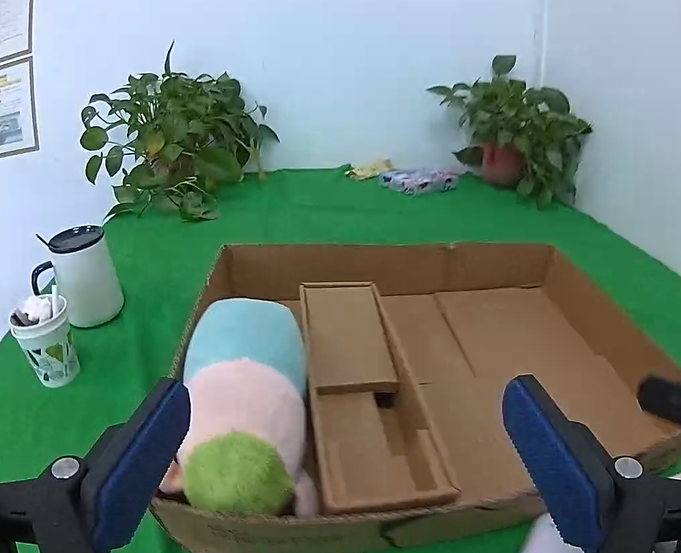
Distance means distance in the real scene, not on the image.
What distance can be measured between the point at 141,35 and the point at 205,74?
0.29m

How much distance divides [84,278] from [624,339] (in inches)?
28.44

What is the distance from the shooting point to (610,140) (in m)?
0.97

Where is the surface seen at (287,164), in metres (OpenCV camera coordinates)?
(-0.180, -0.380, 1.364)

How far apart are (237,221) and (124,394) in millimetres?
577

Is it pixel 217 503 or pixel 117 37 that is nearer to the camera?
pixel 217 503

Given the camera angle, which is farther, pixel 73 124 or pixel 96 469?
pixel 73 124

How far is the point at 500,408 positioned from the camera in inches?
16.26

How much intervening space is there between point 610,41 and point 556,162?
0.44 m

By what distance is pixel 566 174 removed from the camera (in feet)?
3.73

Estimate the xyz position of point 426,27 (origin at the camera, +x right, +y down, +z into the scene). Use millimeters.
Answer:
(286, -825, 1177)

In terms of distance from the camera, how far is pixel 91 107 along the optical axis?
39.51 inches

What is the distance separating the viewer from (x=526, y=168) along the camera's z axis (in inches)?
46.54

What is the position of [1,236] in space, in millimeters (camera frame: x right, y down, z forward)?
(-1452, -157, 1326)

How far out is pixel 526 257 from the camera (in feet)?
2.00

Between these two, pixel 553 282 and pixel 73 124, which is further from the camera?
pixel 73 124

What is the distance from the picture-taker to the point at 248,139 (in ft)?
3.86

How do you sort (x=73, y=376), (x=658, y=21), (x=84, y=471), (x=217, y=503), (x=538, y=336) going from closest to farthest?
(x=84, y=471)
(x=217, y=503)
(x=73, y=376)
(x=538, y=336)
(x=658, y=21)

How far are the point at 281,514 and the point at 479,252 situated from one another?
476 millimetres

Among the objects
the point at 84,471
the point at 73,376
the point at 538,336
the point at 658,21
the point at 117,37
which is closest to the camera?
the point at 84,471

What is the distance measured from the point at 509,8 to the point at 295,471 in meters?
1.54

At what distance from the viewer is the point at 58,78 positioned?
112.0 centimetres

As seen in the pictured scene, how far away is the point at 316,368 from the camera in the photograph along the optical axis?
0.40 metres
